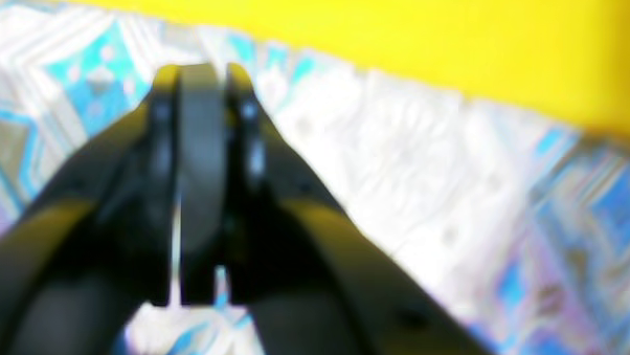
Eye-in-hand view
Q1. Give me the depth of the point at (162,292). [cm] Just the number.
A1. 9.9

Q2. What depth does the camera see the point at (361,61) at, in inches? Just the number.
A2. 8.7

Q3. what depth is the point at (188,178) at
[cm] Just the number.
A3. 9.1

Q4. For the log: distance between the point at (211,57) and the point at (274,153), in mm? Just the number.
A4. 104

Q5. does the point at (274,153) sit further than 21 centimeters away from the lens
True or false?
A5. False

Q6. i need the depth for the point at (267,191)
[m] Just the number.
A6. 0.091

